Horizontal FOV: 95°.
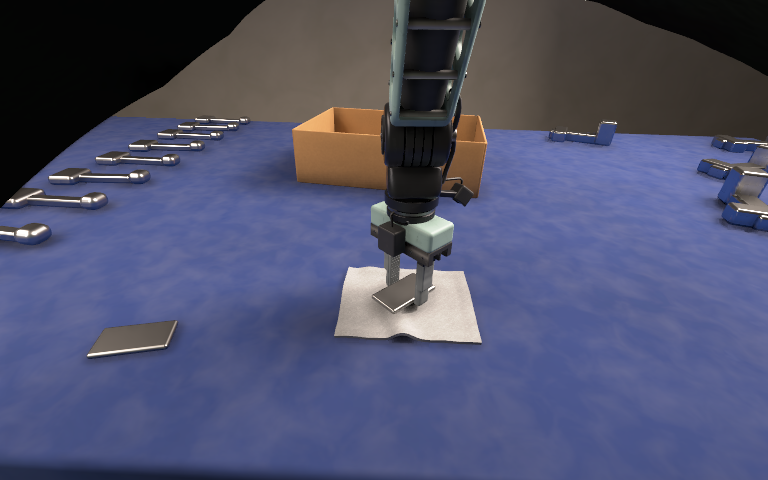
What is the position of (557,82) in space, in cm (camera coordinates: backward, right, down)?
(-258.2, 127.3, -115.6)

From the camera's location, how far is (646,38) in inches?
95.40

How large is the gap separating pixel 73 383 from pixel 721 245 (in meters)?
1.083

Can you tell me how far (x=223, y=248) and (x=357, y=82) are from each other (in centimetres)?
232.1

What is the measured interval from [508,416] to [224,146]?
121.8cm

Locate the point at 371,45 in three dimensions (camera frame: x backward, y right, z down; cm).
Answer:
(-251.2, -8.9, -138.9)

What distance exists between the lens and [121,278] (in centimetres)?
56.5

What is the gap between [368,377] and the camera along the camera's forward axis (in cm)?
41.2

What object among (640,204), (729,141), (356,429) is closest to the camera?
(356,429)

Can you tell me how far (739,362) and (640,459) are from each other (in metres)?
0.236

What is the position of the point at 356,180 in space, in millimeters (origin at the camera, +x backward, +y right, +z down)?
(-914, -71, -155)

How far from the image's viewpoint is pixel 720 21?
14mm

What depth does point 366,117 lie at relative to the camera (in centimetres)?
116.0

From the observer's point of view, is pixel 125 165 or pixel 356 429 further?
pixel 125 165

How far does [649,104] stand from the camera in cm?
263.1

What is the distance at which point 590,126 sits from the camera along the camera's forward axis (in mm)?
2726

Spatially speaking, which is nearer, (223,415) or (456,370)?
(223,415)

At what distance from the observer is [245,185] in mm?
922

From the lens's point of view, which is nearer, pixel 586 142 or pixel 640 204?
pixel 640 204

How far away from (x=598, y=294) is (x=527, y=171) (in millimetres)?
605

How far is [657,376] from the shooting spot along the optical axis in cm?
42.3

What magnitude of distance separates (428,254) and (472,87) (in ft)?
8.364

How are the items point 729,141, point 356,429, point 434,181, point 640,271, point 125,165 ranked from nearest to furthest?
point 356,429
point 434,181
point 640,271
point 125,165
point 729,141
